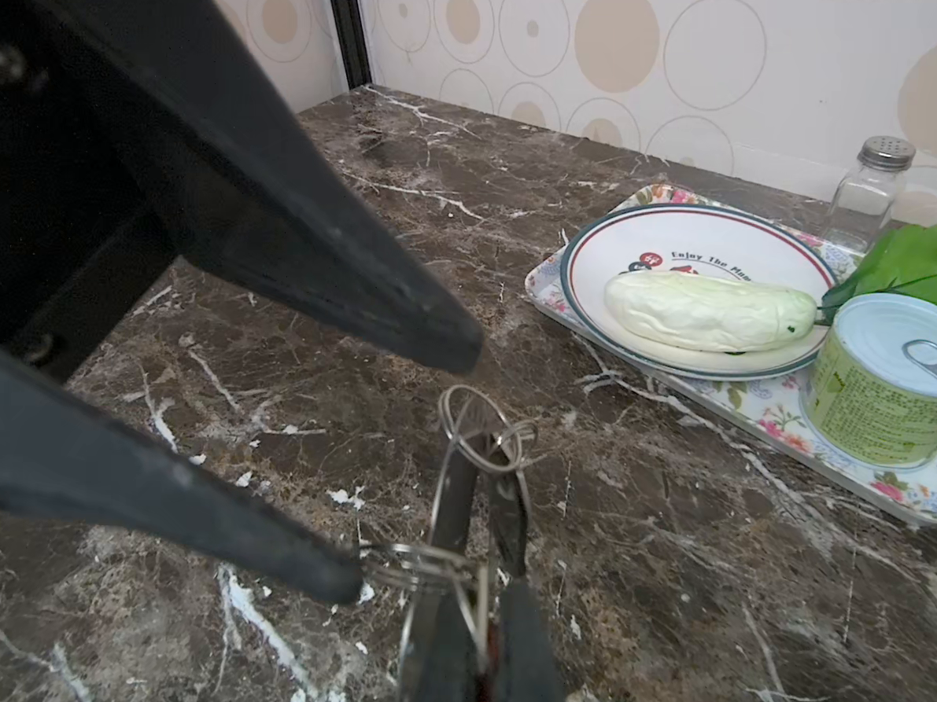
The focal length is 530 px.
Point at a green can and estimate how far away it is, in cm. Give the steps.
Position in the image: (905, 365)
Edges: (861, 460), (935, 305)
Span in pixels = √((935 - 861)² + (460 - 305)²) = 172 px
True span ≈ 9.2 cm
Depth = focal length · true span / span in pixels = 530 · 9.2 / 172 = 28.3 cm
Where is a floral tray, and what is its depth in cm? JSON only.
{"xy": [926, 495], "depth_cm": 28.9}
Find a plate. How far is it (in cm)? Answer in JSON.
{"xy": [674, 237], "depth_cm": 45.6}
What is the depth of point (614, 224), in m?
0.459
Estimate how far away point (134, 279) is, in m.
0.114
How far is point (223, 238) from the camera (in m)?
0.110
